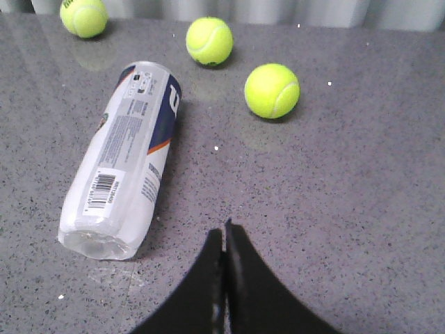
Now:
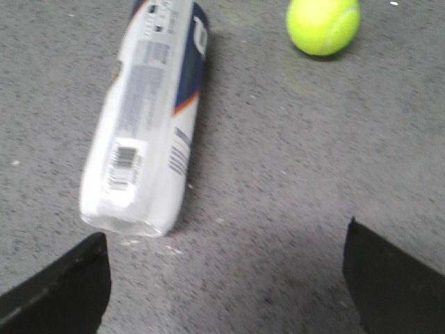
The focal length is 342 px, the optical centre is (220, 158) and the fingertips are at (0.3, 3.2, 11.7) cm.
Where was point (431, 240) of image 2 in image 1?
[364, 258]
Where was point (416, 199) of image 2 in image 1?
[350, 226]
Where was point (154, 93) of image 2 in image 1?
[133, 136]
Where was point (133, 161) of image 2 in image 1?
[110, 185]
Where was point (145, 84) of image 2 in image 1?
[126, 129]
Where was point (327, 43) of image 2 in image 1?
[275, 108]
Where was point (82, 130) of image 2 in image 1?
[63, 174]
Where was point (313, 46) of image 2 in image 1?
[265, 110]
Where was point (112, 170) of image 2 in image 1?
[92, 192]
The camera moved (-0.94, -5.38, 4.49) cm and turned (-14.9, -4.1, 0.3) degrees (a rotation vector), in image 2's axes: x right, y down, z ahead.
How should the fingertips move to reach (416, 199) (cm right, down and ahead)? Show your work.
In image 1: (350, 226)
Lens distortion: small
With the camera's turn undone = (350, 226) rotated by (14.9, 4.1, -0.3) degrees = (377, 136)
Disparity in y = 136 − 199 = -63 px
Pixels from centre = 136 − 158 = -22 px
Depth = (focal length × move down − pixels from centre × move ahead) ÷ disparity = (342 × (-5.38) − (-22) × 4.49) ÷ (-63) = (-1839.96 − (-98.78)) ÷ (-63) = -1741.18 ÷ (-63) = 27.6 cm
Right of the camera ≈ 15.6 cm
Down from the camera ≈ 3.2 cm
Offset = (right, down, depth) − fingertips = (15.6, 3.2, 27.6) − (0.3, 3.2, 11.7) = (15.3, 0.0, 15.9) cm
Would closing now pinch that exact spot? no
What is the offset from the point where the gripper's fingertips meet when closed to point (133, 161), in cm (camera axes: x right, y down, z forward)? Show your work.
In image 1: (110, 185)
Lens distortion: small
With the camera's turn undone = (110, 185) rotated by (14.9, 4.1, -0.3) degrees = (135, 96)
Disparity in y = 96 − 161 = -65 px
Pixels from centre = 96 − 158 = -62 px
Depth = (focal length × move down − pixels from centre × move ahead) ÷ disparity = (342 × (-5.38) − (-62) × 4.49) ÷ (-65) = (-1839.96 − (-278.38)) ÷ (-65) = -1561.58 ÷ (-65) = 24.0 cm
Right of the camera = (x − centre x) × depth ÷ focal length = (133 − 220) × 24.0 ÷ 342 = -6.1 cm
Down from the camera = (y − centre y) × depth ÷ focal length = (161 − 158) × 24.0 ÷ 342 = 0.2 cm
Offset = (right, down, depth) − fingertips = (-6.1, 0.2, 24.0) − (0.3, 3.2, 11.7) = (-6.4, -3.0, 12.3) cm
Would closing now pinch that exact spot? no
